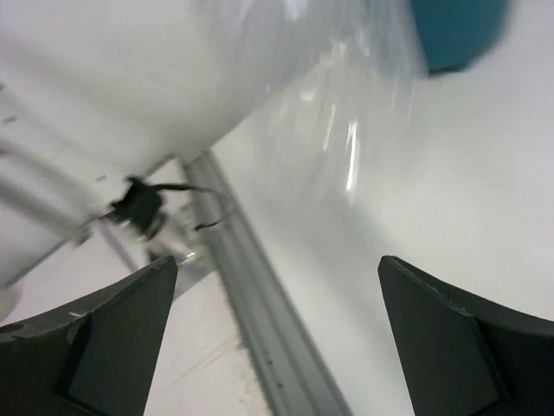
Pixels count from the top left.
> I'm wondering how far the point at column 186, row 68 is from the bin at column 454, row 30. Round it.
roughly 56 cm
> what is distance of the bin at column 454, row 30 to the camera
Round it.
roughly 48 cm
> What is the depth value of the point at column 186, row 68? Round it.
roughly 78 cm
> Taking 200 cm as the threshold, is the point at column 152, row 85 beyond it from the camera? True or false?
false
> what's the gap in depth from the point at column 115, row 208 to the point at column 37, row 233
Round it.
roughly 40 cm
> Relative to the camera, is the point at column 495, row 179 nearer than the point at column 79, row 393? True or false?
false
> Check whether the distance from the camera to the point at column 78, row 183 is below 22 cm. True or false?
false
